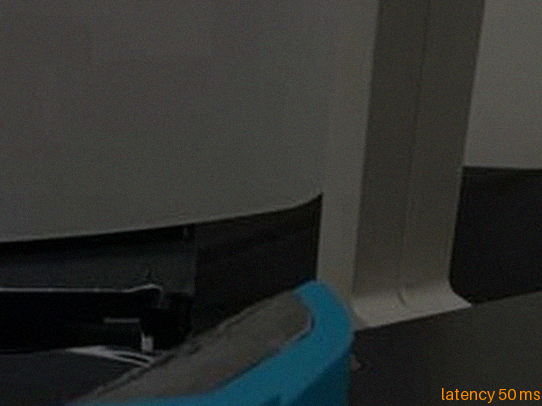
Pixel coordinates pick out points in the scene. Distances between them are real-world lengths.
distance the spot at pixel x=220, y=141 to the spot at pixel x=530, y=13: 20 in.
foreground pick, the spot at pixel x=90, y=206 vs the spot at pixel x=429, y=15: The spot at pixel x=429, y=15.
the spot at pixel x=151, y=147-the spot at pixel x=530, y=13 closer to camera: The spot at pixel x=151, y=147.
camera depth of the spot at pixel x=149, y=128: 14 in.
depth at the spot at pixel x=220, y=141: 14 in.
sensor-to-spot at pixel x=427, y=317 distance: 10 in.
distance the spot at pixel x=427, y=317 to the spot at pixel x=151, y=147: 6 in.
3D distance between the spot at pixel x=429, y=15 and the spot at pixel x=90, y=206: 6 in.
